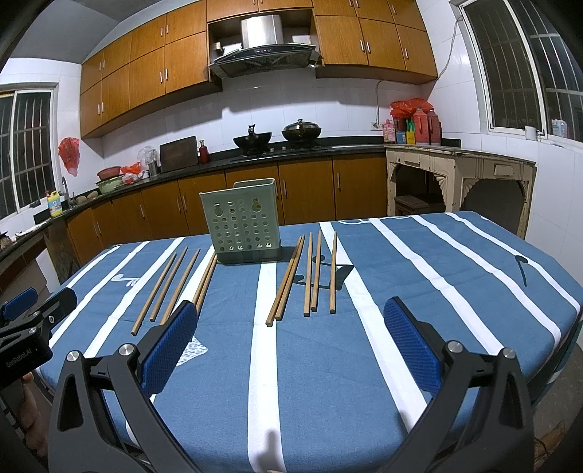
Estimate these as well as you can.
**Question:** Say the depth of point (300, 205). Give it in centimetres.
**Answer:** 163.8 centimetres

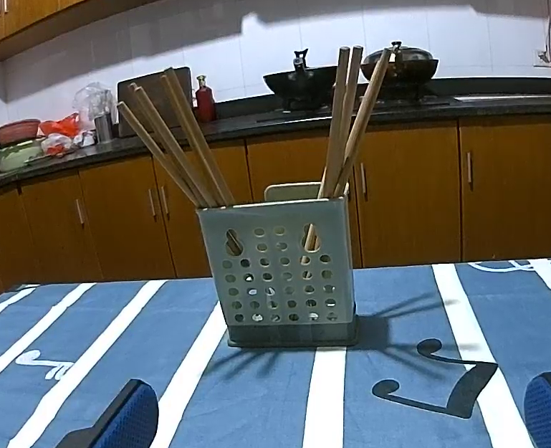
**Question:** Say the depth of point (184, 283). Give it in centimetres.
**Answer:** 61.7 centimetres

